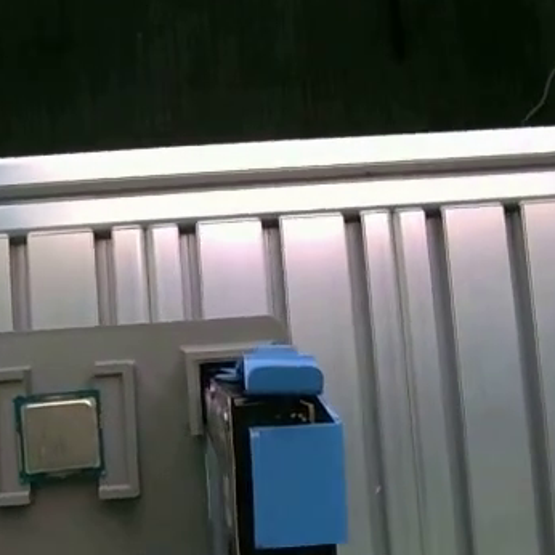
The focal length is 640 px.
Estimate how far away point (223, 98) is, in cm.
109.0
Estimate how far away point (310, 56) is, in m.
1.109
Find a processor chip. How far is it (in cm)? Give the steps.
Pixel: (56, 424)
Edge pixels: (55, 395), (62, 475)
Apparent size = √((62 − 55)² + (475 − 395)²) = 80 px
Actual size ≈ 3.4 cm
Depth = focal length × actual size ÷ apparent size = 640 × 3.4 ÷ 80 = 27.2 cm
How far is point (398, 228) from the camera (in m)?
0.305
